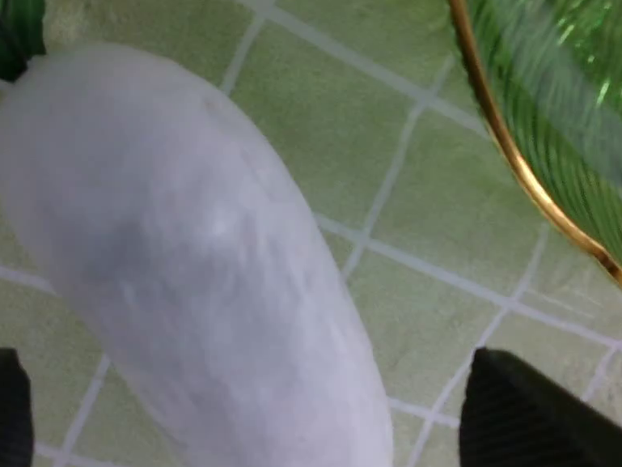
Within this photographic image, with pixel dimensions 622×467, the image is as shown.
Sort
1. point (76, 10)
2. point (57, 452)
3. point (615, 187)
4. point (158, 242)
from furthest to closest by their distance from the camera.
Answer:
point (615, 187)
point (57, 452)
point (76, 10)
point (158, 242)

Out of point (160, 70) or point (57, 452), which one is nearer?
point (160, 70)

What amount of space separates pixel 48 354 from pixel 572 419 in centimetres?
11.9

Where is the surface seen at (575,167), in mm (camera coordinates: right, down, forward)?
(69, -18, 201)

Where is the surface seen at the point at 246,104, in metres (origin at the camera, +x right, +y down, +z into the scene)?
(-0.015, -0.031, 0.171)

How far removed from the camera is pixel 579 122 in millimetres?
206

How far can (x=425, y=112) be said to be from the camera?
0.190 metres

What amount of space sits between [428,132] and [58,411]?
0.116m

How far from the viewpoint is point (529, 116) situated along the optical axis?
0.633 feet

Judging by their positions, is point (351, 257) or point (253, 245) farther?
point (351, 257)

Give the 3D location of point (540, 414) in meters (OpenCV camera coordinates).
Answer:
(0.029, 0.023, 0.097)

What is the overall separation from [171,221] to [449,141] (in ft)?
0.326

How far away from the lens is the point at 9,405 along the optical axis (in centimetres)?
10.3

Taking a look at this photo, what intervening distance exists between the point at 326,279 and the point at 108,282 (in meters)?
0.040

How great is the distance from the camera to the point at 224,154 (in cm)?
12.2

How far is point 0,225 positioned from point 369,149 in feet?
0.298

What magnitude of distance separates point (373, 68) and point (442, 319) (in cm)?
7.3

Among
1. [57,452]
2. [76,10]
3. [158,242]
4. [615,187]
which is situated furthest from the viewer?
[615,187]

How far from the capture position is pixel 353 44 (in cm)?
17.8

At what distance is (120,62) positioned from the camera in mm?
125

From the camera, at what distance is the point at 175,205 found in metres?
0.117

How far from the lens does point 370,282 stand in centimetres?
19.6

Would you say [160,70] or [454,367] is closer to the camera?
[160,70]
